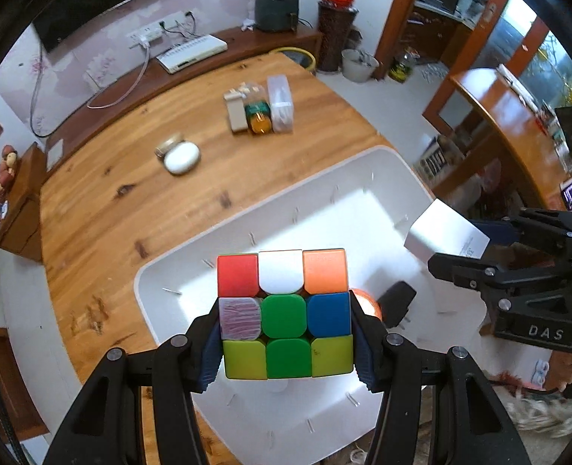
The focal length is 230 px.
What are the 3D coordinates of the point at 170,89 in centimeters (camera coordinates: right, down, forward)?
(-52.9, -65.8, 81.3)

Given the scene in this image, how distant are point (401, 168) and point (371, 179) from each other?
56 mm

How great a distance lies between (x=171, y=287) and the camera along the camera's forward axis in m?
0.231

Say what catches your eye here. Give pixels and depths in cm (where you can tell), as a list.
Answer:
- clear plastic pack (281,103)
- white oval case (181,161): 28.7 cm
- charger (444,235): 12.4 cm
- large white plastic bin (194,248): 20.1 cm
- beige box (237,113): 30.0 cm
- multicoloured plastic puzzle cube (284,314): 7.8 cm

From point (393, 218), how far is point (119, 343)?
408 mm

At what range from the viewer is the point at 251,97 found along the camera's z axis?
0.333m

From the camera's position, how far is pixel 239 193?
0.977ft

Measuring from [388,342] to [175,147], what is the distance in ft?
1.113

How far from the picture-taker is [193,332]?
7.3cm

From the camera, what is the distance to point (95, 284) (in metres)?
0.243

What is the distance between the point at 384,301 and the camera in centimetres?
24.0

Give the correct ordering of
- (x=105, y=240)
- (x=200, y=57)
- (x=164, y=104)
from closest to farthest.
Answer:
(x=105, y=240) → (x=164, y=104) → (x=200, y=57)

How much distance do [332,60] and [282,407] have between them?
172.7 cm

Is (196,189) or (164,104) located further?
(164,104)

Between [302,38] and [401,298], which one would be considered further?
[302,38]

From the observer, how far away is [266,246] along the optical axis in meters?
0.275

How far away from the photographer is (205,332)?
0.237ft

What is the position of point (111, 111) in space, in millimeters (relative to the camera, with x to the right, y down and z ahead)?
(-793, -557, 722)
